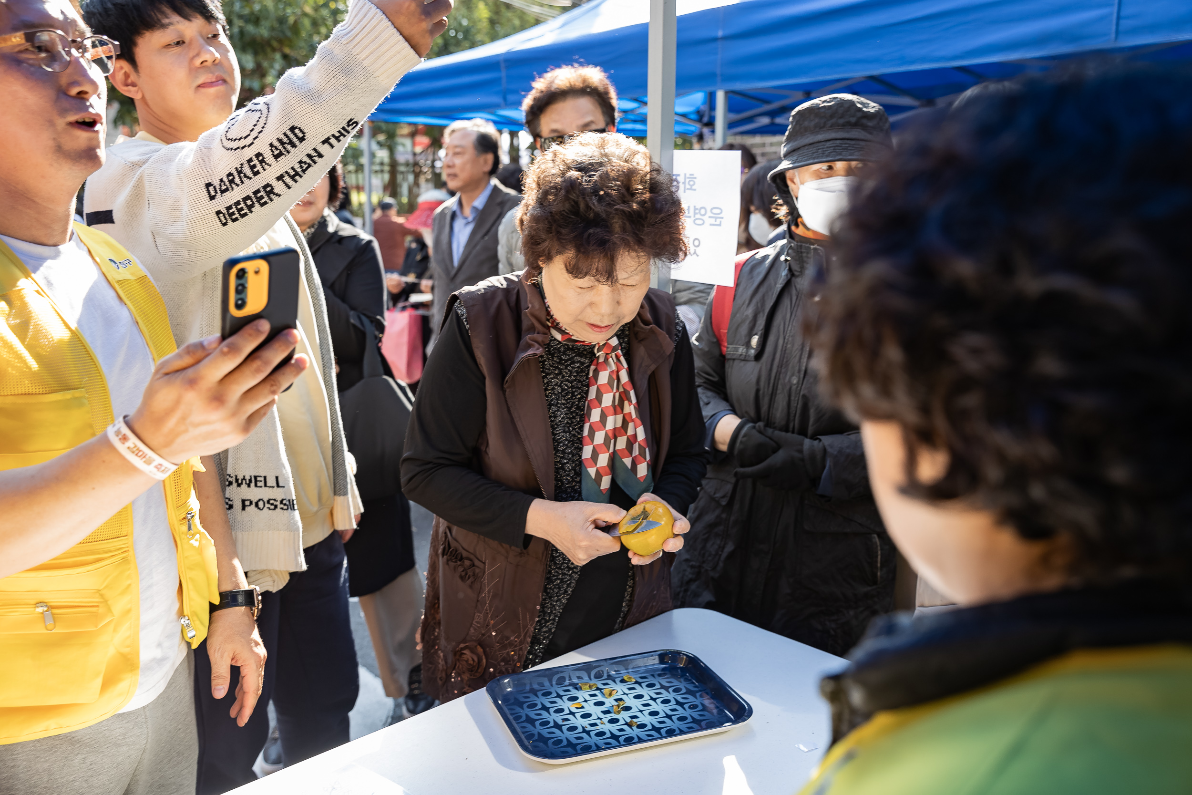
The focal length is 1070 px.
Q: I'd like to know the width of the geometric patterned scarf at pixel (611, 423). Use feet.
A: 0.3 feet
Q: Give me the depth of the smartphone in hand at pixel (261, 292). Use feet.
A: 3.8 feet
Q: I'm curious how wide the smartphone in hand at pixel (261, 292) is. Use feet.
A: 0.3 feet
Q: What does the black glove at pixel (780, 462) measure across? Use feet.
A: 0.4 feet
